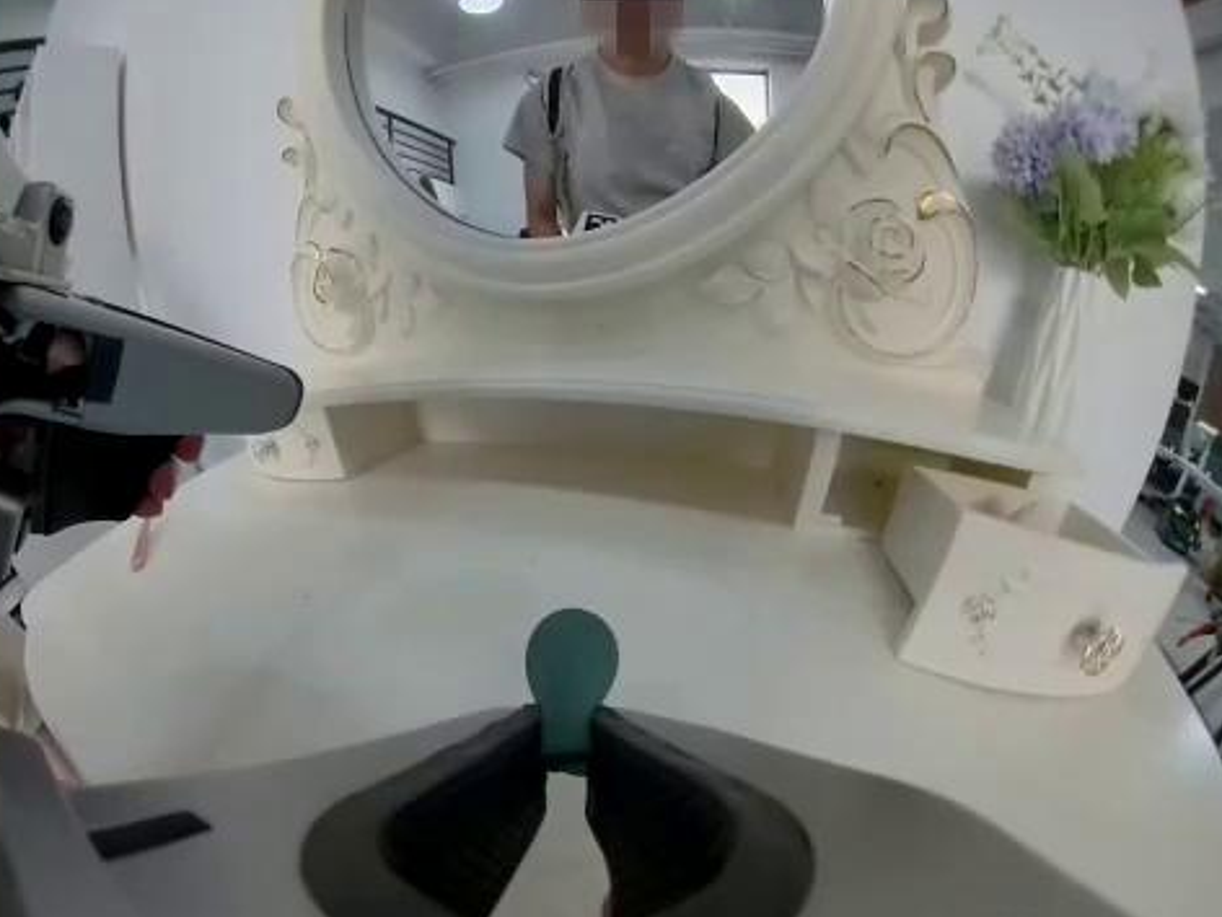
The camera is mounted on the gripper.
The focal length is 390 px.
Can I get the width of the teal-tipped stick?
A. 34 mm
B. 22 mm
B
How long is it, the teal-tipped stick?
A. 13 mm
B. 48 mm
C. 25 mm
B
